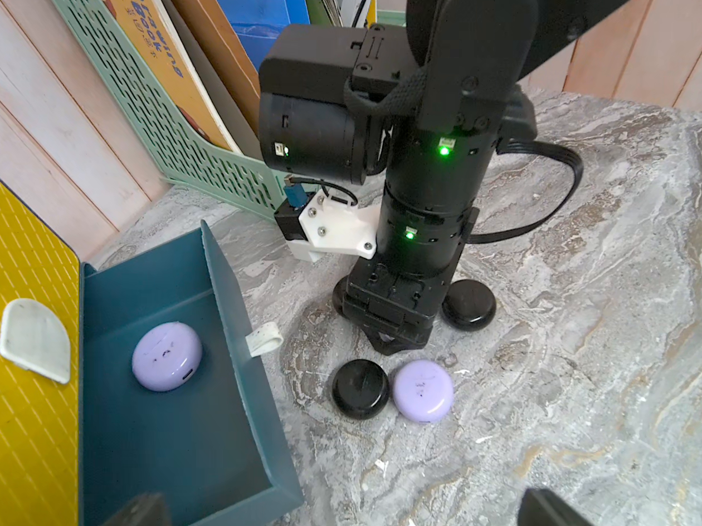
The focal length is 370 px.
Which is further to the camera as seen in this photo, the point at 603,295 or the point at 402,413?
the point at 603,295

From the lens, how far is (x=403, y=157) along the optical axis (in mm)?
202

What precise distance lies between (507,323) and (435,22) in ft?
0.866

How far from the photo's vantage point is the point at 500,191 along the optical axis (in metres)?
0.437

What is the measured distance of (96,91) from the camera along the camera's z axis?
47.7 cm

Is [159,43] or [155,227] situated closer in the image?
[159,43]

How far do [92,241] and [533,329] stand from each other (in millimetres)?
554

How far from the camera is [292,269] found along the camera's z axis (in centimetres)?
41.5

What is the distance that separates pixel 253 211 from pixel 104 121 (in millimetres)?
226

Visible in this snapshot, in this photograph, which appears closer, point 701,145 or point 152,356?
point 152,356

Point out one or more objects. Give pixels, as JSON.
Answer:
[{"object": "open drawer", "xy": [176, 442]}]

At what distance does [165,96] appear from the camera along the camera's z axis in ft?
1.343

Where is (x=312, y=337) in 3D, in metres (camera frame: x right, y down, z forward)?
(-0.038, 0.069, 0.361)

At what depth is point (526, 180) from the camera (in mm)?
440

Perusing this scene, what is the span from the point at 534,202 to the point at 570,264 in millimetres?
83

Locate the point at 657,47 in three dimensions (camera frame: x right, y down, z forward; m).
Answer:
(0.377, -0.246, 0.490)

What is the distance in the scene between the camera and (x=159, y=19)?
1.027 ft

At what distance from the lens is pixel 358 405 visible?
29.7 centimetres
